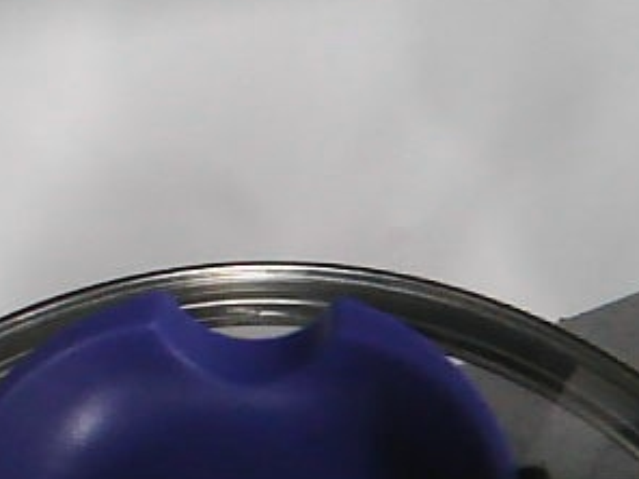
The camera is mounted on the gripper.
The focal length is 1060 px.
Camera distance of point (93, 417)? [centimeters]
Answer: 12.4 centimeters
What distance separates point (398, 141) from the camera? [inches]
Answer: 19.2 inches
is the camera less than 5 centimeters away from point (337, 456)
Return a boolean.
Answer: False
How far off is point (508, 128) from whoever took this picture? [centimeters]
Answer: 52.8 centimeters
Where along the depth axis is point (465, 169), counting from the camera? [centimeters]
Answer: 52.4 centimeters
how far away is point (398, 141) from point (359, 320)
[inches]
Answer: 14.2 inches
